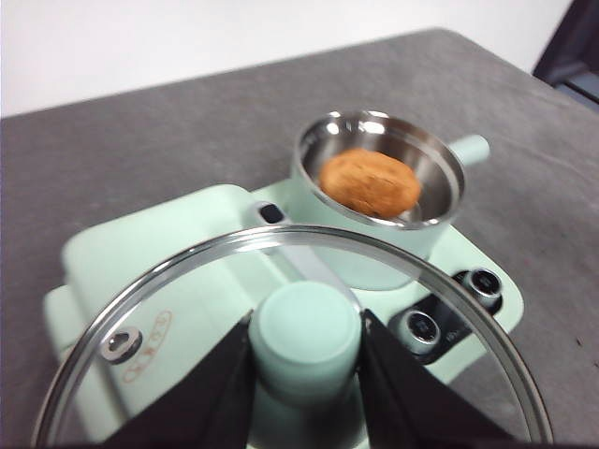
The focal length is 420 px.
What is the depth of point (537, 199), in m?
0.609
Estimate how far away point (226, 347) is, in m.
0.098
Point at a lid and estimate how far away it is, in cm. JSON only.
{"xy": [169, 339], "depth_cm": 30.0}
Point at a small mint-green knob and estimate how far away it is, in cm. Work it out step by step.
Pixel: (304, 327)
Edges: (304, 282), (304, 405)
Span in pixels = 405 - 282 = 123 px
Physical span: about 3.2 cm
Depth = focal length * physical span / span in pixels = 420 * 3.2 / 123 = 10.9 cm
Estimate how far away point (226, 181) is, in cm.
53.5
